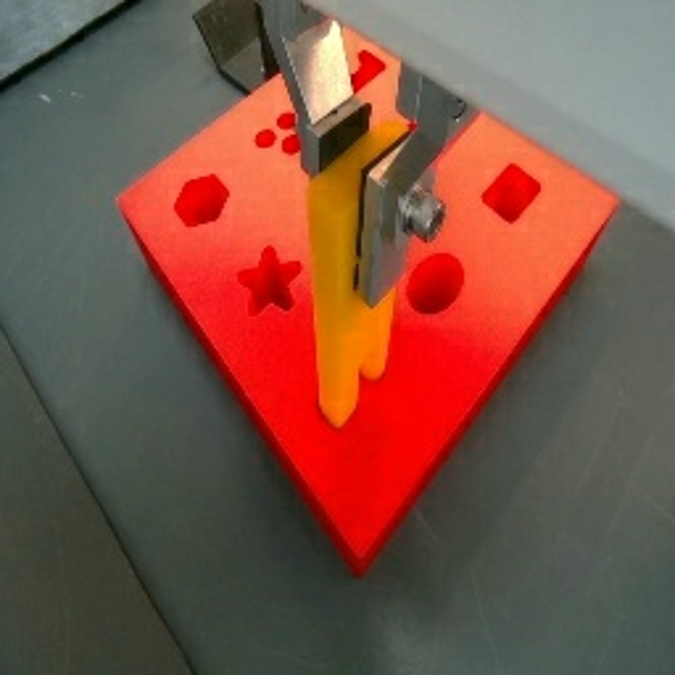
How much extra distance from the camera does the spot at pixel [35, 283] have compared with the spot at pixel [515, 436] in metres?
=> 0.061
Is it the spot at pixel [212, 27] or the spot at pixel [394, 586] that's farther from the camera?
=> spot at pixel [212, 27]
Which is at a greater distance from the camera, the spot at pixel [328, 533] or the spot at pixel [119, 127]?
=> spot at pixel [119, 127]
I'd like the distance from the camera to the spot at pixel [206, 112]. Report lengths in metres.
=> 0.378
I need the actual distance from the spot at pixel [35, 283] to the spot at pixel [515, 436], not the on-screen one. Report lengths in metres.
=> 0.346
